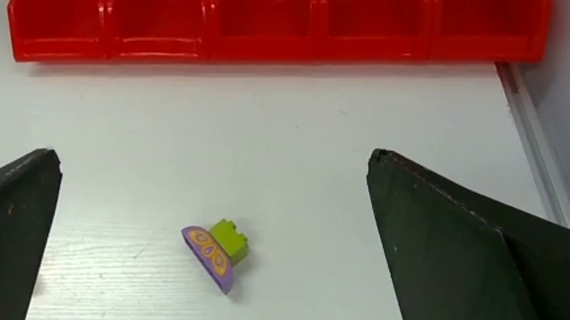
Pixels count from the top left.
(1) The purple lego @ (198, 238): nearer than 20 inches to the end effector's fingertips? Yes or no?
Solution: Yes.
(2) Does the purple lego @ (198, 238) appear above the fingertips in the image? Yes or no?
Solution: No.
